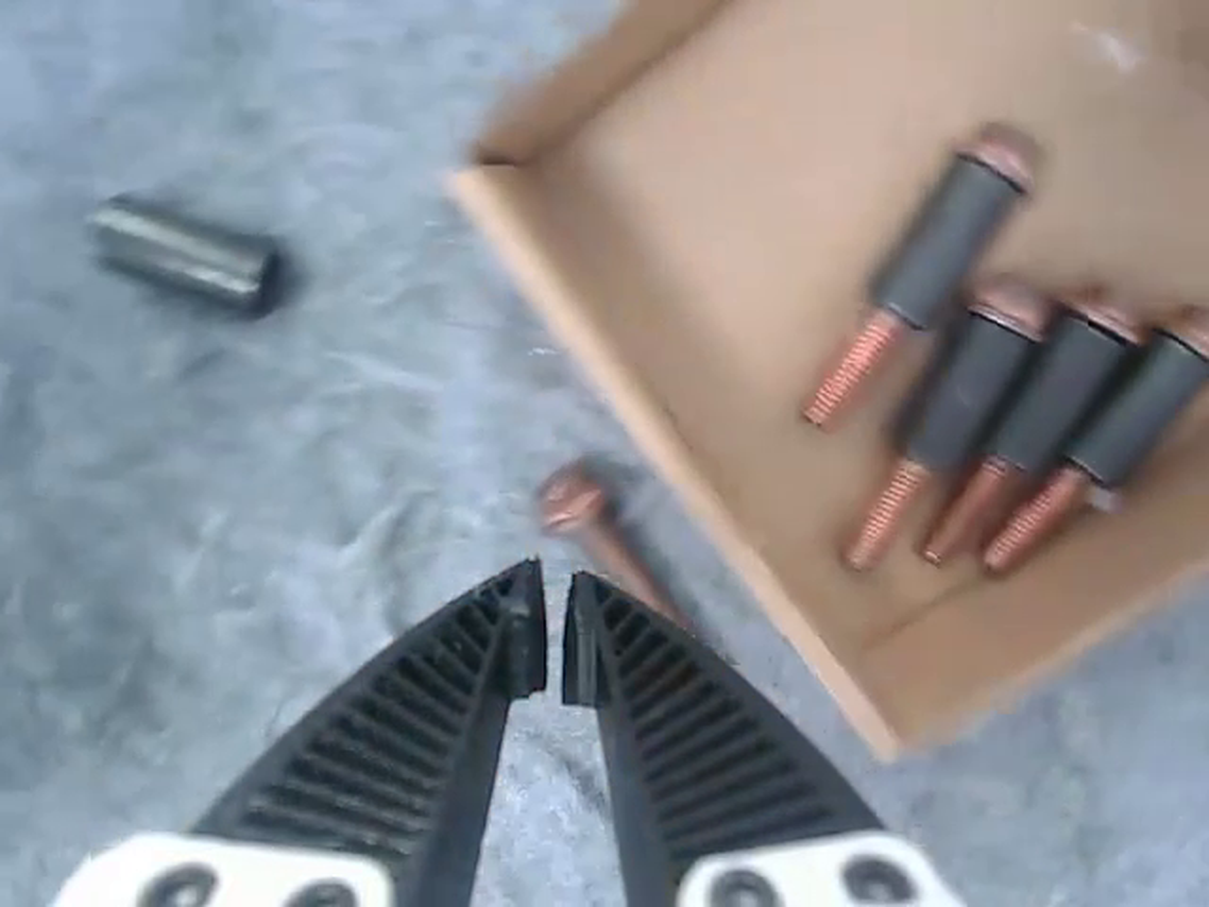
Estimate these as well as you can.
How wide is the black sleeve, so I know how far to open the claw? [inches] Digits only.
0.7
